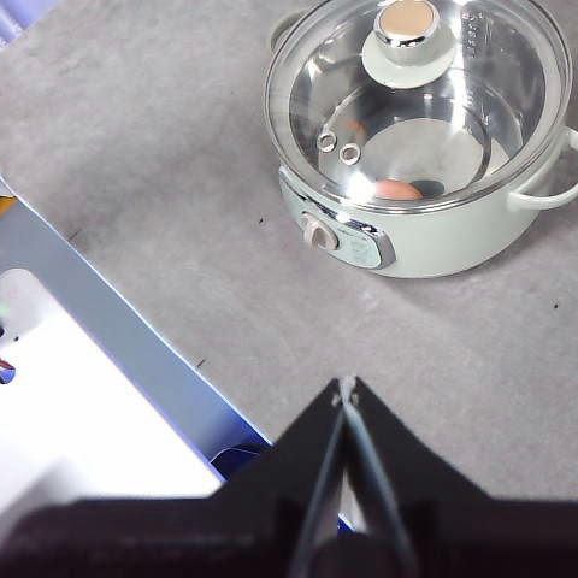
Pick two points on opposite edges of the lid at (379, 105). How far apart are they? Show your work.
Physical span ≈ 23.5 cm
Edge pixels: (266, 105), (566, 105)
Span in the image = 566 - 266 = 300 px
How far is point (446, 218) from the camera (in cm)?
39.5
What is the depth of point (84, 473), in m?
0.48
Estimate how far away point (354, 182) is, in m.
0.53
